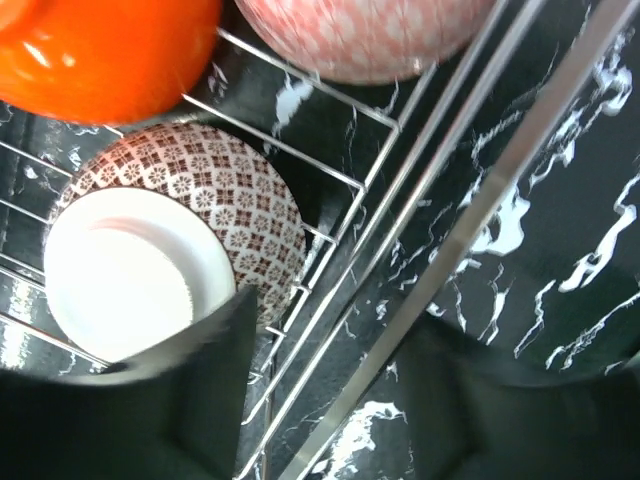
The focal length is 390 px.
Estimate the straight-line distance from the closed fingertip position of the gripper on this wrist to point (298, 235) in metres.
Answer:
0.03

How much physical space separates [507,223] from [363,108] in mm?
95

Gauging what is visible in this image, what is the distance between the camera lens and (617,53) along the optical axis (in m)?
0.17

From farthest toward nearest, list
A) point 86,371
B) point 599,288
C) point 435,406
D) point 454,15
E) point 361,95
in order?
point 86,371 > point 599,288 > point 361,95 > point 454,15 > point 435,406

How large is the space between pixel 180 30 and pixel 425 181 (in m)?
0.13

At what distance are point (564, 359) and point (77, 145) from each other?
30.1cm

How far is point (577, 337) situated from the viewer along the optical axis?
8.76 inches

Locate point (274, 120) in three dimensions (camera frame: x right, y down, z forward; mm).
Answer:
(-25, -62, 196)

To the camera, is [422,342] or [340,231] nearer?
[422,342]

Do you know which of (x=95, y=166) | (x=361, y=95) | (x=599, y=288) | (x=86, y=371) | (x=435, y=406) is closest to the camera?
(x=435, y=406)

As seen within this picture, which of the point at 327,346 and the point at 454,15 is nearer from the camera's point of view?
the point at 454,15

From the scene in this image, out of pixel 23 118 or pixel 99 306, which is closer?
pixel 99 306

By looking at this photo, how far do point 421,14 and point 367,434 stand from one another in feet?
0.80

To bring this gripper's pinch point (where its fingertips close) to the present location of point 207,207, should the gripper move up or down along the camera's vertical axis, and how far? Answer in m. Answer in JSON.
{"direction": "up", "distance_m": 0.033}

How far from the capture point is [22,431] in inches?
1.62

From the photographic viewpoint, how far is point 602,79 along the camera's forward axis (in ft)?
0.58

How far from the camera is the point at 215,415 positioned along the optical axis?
0.10m

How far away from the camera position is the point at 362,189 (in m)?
0.20

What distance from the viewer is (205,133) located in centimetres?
15.7

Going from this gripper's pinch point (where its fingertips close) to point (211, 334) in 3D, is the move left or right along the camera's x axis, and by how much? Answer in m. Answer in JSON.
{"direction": "left", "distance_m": 0.026}

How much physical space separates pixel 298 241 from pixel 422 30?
0.09 meters

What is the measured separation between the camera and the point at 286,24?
127mm

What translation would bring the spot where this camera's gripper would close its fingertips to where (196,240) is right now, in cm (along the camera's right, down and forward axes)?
(-4.3, -2.1, -1.2)

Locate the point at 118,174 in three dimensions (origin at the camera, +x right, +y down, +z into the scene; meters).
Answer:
(-0.073, -0.025, 0.139)

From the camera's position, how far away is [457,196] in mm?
201

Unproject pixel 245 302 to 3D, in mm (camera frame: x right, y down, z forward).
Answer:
(-26, 19, 130)

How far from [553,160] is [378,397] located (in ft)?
0.56
